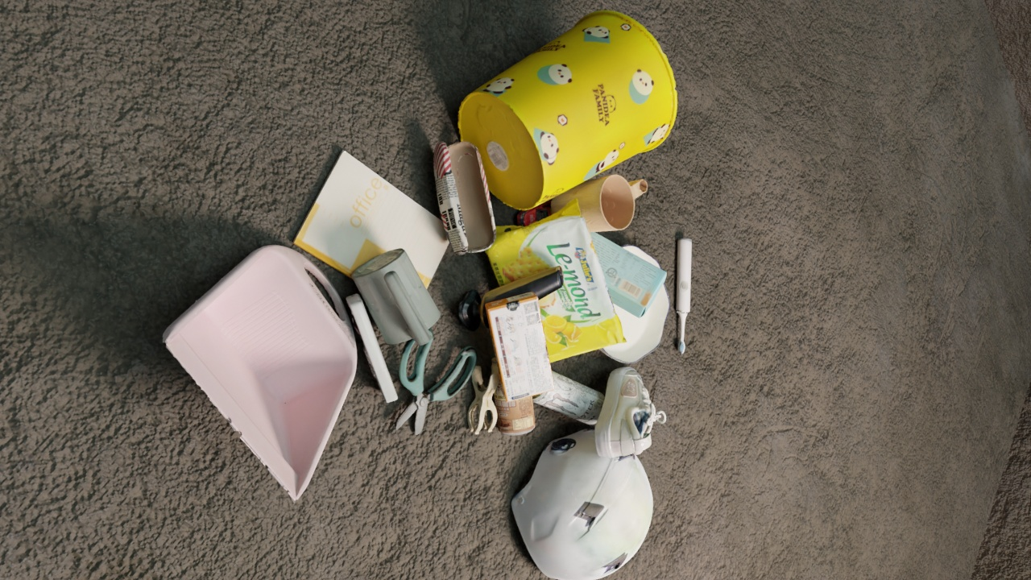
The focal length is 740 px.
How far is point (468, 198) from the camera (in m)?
1.01
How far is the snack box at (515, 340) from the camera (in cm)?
107.3
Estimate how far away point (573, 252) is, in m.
1.11
